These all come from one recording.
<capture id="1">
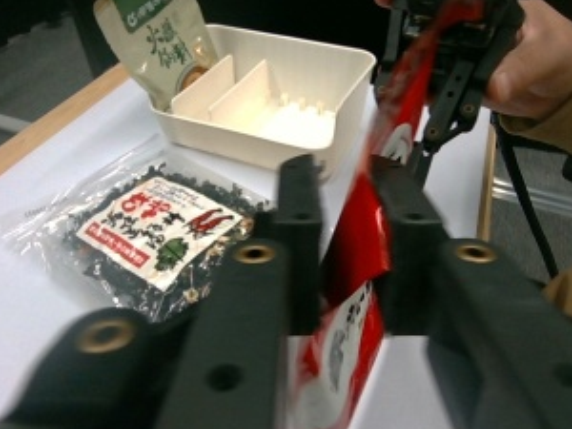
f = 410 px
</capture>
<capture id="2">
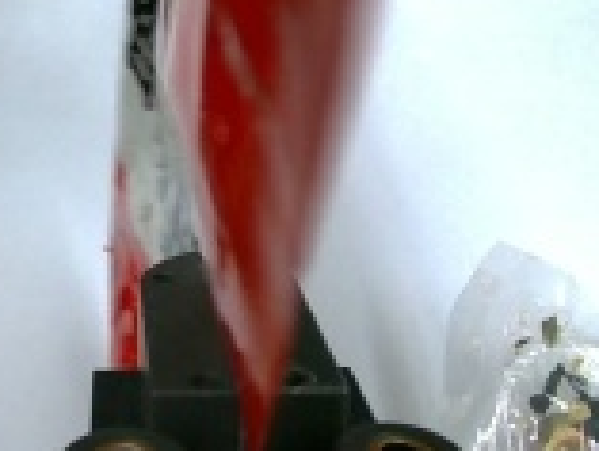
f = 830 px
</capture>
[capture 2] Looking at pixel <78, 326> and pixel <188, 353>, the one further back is pixel <78, 326>.
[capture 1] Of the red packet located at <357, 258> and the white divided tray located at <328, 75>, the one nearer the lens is the red packet.
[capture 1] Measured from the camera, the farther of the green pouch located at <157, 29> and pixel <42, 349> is the green pouch located at <157, 29>.
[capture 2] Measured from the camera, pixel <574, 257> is 12.4 inches away.
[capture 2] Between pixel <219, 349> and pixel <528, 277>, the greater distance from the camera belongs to pixel <528, 277>.
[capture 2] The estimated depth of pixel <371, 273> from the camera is 11.9 inches.
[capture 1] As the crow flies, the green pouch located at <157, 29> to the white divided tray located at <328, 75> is 7.8 inches.
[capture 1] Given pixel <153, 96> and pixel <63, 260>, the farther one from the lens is pixel <153, 96>.
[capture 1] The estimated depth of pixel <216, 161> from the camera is 18.8 inches.
